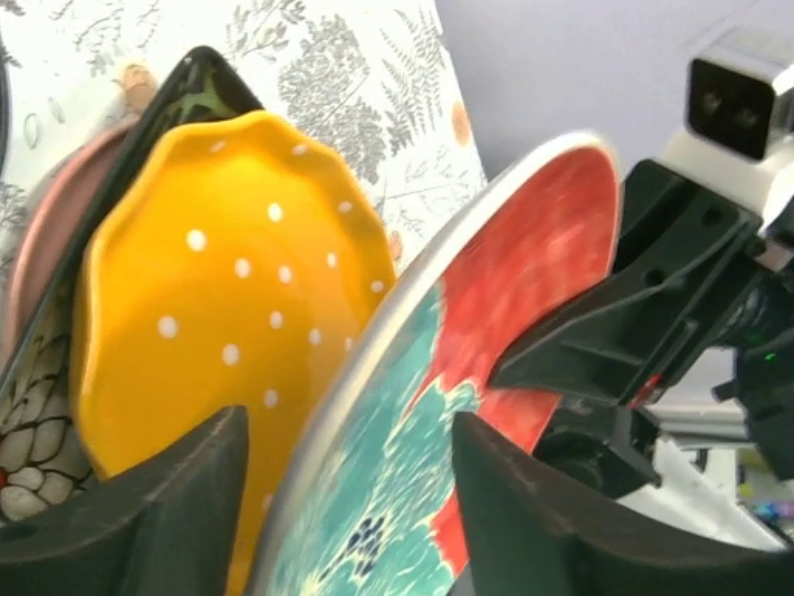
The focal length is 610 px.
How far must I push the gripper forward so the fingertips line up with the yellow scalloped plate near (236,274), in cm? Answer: 9.7
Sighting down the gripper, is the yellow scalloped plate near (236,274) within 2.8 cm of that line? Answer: no
